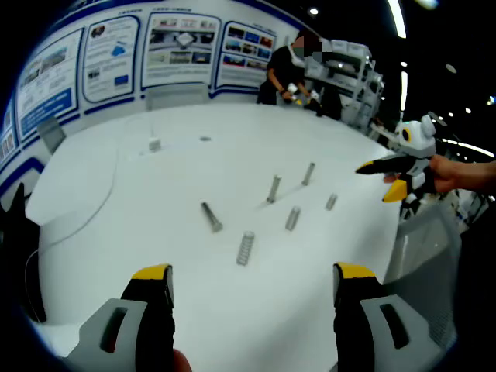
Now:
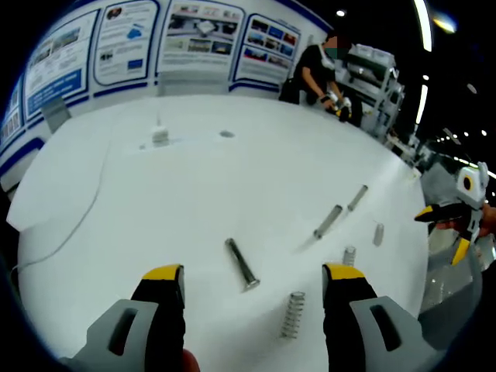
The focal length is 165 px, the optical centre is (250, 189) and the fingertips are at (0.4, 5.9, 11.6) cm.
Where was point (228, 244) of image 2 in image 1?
[202, 205]
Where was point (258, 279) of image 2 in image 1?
[220, 222]
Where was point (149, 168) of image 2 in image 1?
[149, 167]
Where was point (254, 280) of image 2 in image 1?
[217, 222]
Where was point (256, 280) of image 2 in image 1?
[219, 223]
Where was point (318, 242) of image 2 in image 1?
[271, 205]
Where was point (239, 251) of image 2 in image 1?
[209, 208]
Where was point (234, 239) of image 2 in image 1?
[207, 203]
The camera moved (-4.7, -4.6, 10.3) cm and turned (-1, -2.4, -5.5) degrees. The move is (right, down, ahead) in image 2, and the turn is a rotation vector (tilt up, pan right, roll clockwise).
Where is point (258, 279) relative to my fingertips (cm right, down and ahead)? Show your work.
Match in image 1: (220, 222)
Lens distortion: too large to triangulate
Estimated depth ≈ 15.1 cm
Right of the camera ≈ 0.8 cm
Down from the camera ≈ 9.2 cm
Offset = (right, down, depth) − fingertips = (0.8, 9.2, 15.1) − (0.4, 5.9, 11.6) = (0.4, 3.3, 3.5) cm
Would the fingertips close on that exact spot? no
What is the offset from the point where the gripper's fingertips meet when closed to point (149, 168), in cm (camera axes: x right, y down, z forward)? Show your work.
Match in image 1: (149, 167)
Lens distortion: too large to triangulate
Estimated depth ≈ 24.4 cm
Right of the camera ≈ -17.5 cm
Down from the camera ≈ -3.7 cm
Offset = (right, down, depth) − fingertips = (-17.5, -3.7, 24.4) − (0.4, 5.9, 11.6) = (-17.9, -9.6, 12.8) cm
Would the fingertips close on that exact spot? no
